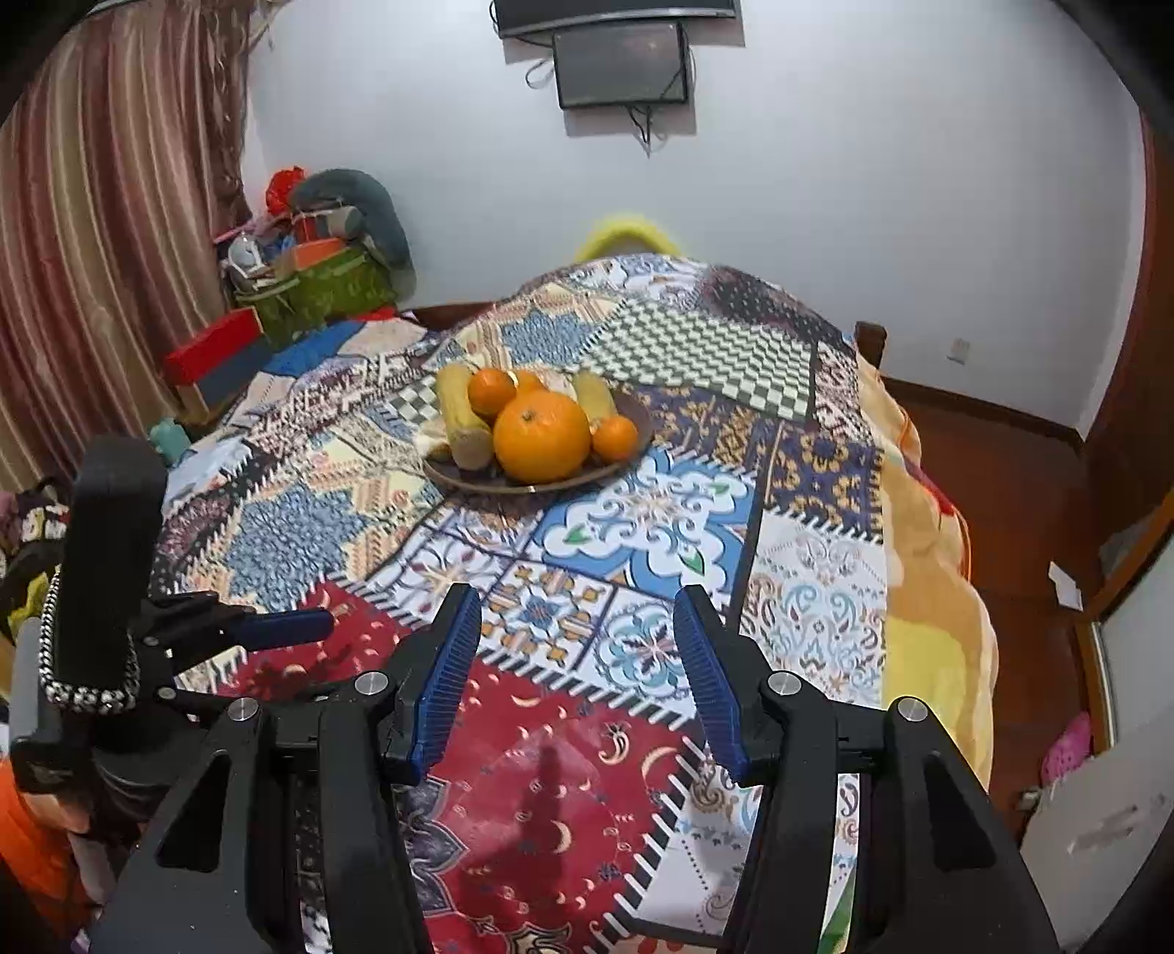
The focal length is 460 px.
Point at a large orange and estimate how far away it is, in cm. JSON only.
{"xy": [540, 432], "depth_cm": 29.0}
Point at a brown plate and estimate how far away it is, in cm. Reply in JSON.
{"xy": [478, 481], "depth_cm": 32.9}
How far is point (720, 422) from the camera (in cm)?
38.4
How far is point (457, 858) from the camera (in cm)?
13.8
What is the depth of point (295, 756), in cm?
6.1
